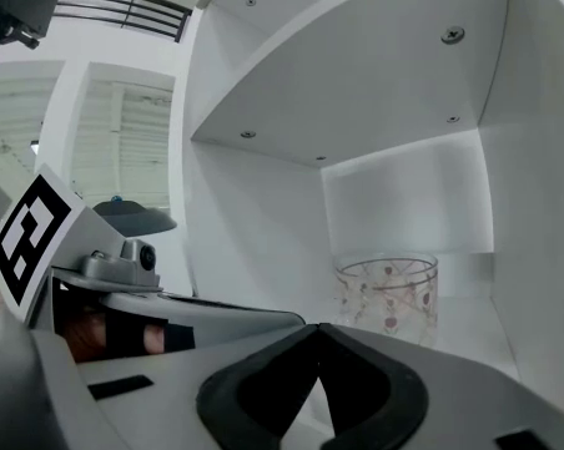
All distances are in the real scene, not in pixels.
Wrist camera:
The Euclidean distance from point (346,72) to point (235,258) measures 19.7 cm.
In camera coordinates, the shelf located at (403,208) has a depth of 25.5 cm.
In this image, the depth of point (235,258) is roughly 20.6 cm.
